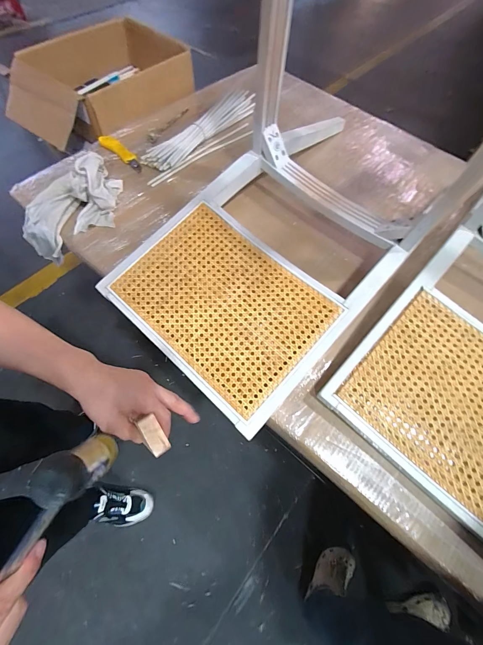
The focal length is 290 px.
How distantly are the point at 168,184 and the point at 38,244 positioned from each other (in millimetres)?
351

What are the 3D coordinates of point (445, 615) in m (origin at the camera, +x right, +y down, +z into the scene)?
(0.627, 0.899, 0.883)

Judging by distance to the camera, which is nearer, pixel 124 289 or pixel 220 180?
pixel 124 289

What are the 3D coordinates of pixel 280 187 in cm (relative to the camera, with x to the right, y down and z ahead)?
(10.6, -36.5, 77.8)

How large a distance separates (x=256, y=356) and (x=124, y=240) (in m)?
0.419

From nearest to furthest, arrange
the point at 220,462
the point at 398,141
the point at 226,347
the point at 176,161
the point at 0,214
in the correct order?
1. the point at 226,347
2. the point at 176,161
3. the point at 398,141
4. the point at 220,462
5. the point at 0,214

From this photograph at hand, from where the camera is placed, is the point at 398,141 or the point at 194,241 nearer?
the point at 194,241

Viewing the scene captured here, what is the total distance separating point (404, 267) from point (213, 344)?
0.516 m

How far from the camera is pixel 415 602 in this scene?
3.102 feet

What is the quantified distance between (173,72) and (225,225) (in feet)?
2.181

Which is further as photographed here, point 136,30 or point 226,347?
point 136,30

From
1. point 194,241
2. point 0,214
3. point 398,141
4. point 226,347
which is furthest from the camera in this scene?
point 0,214

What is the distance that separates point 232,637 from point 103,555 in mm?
505

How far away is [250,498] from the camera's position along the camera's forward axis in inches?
42.53

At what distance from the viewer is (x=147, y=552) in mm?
1021

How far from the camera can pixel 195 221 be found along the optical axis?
63.0 centimetres

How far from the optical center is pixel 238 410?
0.504m

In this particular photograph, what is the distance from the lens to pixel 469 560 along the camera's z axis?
43.4 cm

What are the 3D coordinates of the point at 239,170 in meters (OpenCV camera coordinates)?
(-0.004, -0.351, 0.663)

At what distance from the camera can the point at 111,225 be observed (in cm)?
68.5

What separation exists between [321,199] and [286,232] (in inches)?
4.40

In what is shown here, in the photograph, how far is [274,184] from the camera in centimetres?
78.0

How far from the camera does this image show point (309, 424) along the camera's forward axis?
520 mm
